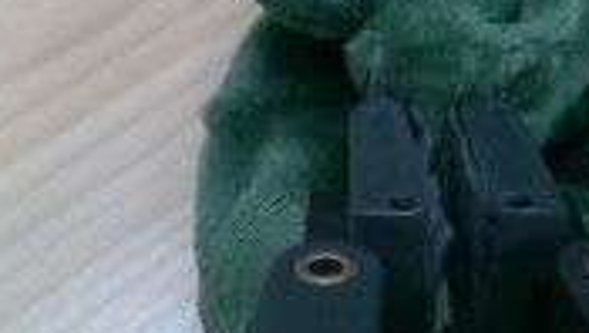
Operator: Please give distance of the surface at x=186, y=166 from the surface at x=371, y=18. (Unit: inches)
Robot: About 3.2in apart.
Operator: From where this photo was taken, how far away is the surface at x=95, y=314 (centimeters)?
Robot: I'd say 17.2cm.
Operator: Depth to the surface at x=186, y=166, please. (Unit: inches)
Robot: 7.4in, roughly.
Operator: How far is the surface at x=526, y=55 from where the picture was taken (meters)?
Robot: The depth is 0.102m.
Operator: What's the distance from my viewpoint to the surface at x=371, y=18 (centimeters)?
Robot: I'd say 12.2cm.
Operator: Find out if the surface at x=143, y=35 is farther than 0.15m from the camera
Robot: Yes.
